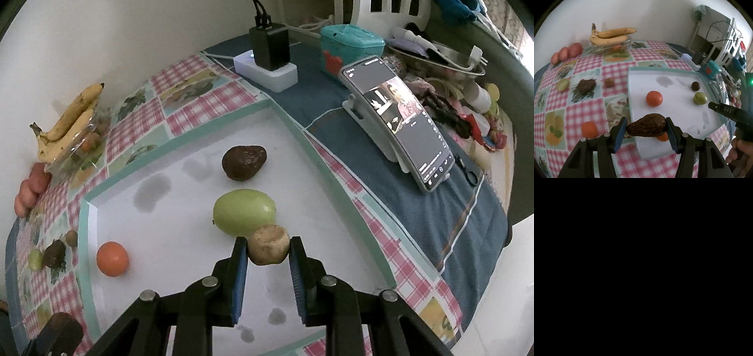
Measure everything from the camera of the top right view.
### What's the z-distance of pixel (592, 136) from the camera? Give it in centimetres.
Around 12.9 cm.

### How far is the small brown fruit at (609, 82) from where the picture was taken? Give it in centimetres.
The camera is 20.6 cm from the small brown fruit at (609, 82).

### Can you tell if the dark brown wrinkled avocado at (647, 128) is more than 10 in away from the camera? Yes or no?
No

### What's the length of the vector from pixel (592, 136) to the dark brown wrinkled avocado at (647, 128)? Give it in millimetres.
Roughly 116 mm.

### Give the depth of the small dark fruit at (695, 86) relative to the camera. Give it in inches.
The small dark fruit at (695, 86) sits about 9.9 in away.

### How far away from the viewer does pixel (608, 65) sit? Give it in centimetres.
Depth: 26.0 cm.

